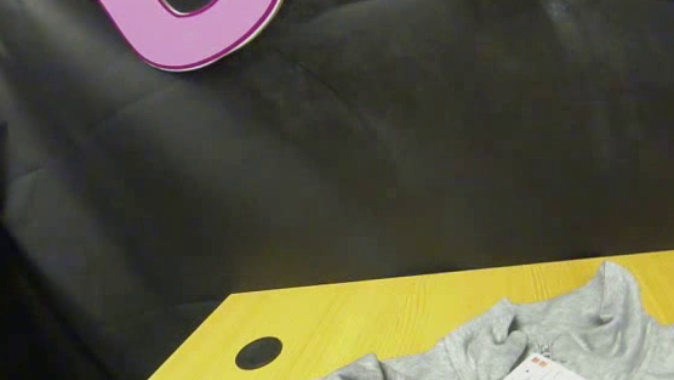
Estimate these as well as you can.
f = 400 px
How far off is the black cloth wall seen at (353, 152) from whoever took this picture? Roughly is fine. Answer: The z-distance from the camera to the black cloth wall seen at (353, 152) is 41 cm.
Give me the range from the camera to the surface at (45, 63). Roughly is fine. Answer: In this image, the depth of the surface at (45, 63) is roughly 46 cm.
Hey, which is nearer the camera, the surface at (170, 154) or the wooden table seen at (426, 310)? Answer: Of the surface at (170, 154) and the wooden table seen at (426, 310), the camera is closer to the wooden table seen at (426, 310).
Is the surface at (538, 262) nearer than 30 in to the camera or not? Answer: yes
